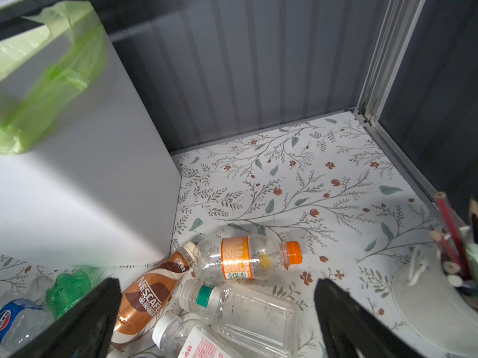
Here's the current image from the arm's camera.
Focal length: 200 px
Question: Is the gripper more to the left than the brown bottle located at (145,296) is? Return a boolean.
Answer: false

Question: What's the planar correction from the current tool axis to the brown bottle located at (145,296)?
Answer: left 4.0 inches and down 7.5 inches

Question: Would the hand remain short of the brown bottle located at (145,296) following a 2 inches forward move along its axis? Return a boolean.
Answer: true

